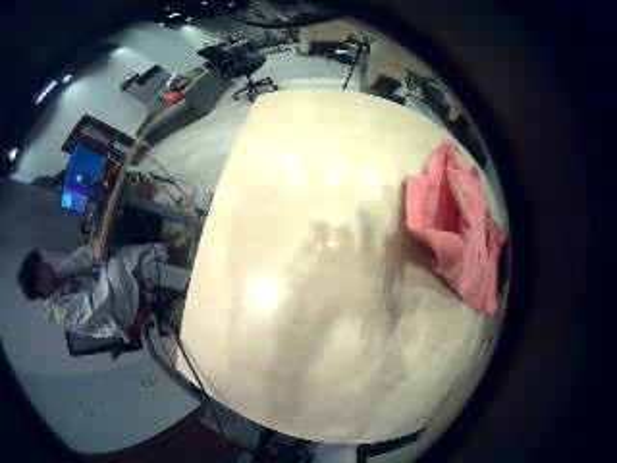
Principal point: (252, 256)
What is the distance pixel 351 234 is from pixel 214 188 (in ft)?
4.642

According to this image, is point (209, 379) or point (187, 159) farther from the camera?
point (187, 159)

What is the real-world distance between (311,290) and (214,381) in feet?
0.820

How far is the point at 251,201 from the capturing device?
23.0 cm

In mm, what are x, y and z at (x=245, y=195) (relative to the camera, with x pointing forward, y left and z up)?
(237, 11, 105)

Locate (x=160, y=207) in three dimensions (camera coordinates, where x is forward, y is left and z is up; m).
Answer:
(0.853, 0.623, 0.336)

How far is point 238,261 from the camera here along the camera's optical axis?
8.93 inches

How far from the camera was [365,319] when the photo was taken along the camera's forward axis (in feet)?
0.466

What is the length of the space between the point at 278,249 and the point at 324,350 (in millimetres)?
152

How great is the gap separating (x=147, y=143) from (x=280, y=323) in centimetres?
477.9

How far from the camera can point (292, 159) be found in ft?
0.684

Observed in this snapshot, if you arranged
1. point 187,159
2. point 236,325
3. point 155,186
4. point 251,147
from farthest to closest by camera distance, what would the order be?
point 155,186
point 187,159
point 251,147
point 236,325

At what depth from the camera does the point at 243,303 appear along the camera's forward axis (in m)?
0.214

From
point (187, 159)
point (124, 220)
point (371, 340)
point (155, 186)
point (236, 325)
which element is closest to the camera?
point (371, 340)

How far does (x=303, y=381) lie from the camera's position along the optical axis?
15.9cm

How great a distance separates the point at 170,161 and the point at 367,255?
9.200ft

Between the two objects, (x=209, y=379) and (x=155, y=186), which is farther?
(x=155, y=186)

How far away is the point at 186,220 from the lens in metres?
1.049

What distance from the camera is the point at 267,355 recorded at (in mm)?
187

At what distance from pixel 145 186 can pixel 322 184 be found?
2708 mm

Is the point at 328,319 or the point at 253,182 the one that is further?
the point at 253,182

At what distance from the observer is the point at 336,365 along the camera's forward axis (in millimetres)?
146

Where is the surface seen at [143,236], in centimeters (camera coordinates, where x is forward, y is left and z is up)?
(144.8, 128.6, 24.0)
